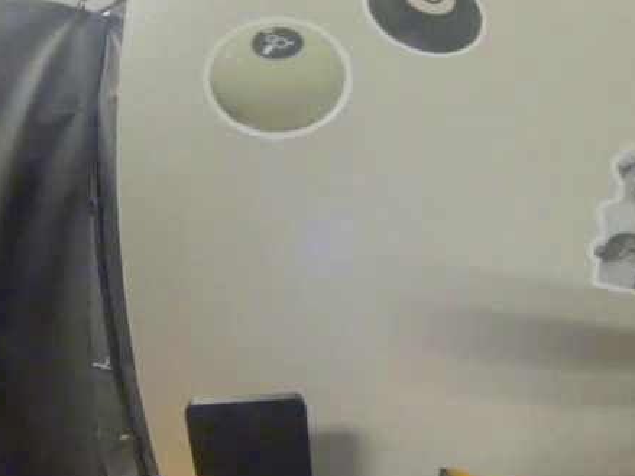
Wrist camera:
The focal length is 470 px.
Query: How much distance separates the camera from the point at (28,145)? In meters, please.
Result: 0.756 meters
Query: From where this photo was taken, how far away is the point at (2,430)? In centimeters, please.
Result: 61.5 centimeters
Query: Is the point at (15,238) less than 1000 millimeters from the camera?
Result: yes
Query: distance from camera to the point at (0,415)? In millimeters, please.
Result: 622 millimeters
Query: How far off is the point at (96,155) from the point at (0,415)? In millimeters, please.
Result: 617 millimeters
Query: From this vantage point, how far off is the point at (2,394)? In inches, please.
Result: 25.1 inches
